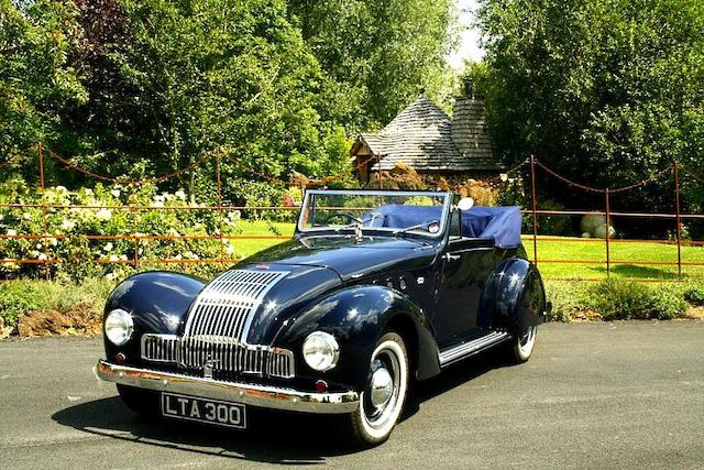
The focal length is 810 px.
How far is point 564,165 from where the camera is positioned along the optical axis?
30328 mm

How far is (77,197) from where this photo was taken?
44.1ft

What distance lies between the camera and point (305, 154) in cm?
3009

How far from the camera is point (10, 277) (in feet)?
41.5

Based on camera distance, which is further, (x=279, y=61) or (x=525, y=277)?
(x=279, y=61)

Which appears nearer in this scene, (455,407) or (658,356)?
(455,407)

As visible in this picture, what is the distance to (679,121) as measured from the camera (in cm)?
2870

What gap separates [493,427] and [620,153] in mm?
24503

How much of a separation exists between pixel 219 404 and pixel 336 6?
37.9 meters

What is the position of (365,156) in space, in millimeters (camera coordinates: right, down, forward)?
(637, -3620, 37719)

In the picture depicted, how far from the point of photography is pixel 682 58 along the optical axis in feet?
97.6

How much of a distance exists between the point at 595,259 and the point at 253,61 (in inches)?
419

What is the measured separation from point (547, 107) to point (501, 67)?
3373 millimetres

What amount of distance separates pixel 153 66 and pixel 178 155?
8.00 feet

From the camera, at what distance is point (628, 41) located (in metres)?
29.4

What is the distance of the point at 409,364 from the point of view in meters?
5.85

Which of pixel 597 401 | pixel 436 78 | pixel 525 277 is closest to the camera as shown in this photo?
pixel 597 401

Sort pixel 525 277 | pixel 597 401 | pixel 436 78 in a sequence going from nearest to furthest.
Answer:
pixel 597 401 → pixel 525 277 → pixel 436 78

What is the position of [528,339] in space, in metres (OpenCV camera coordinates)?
(1.80, 1.06, 8.27)

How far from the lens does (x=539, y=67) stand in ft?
104

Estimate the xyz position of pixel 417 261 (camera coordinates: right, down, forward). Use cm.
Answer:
(53, 21, 654)

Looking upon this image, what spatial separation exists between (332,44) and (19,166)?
79.0 ft
